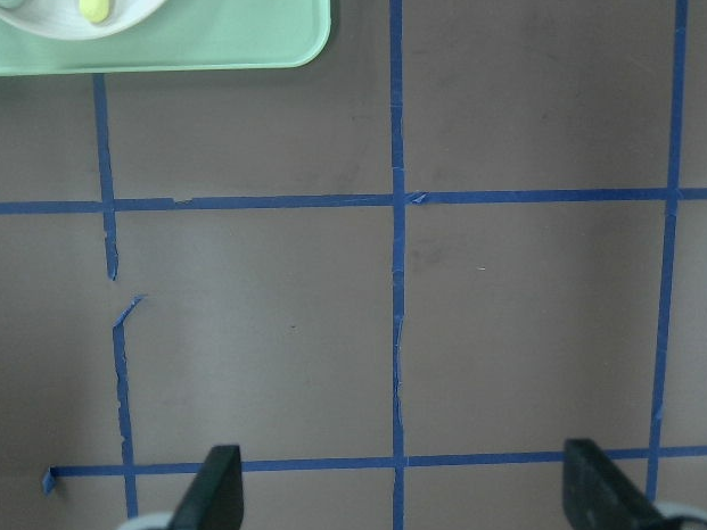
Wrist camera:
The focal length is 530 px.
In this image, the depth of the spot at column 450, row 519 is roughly 19.9 in.
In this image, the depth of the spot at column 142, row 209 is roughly 17.7 in.
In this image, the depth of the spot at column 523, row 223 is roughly 18.1 in.
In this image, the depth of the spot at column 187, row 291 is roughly 18.2 in.
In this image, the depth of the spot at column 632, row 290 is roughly 18.6 in.
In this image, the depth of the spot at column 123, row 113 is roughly 17.2 in.
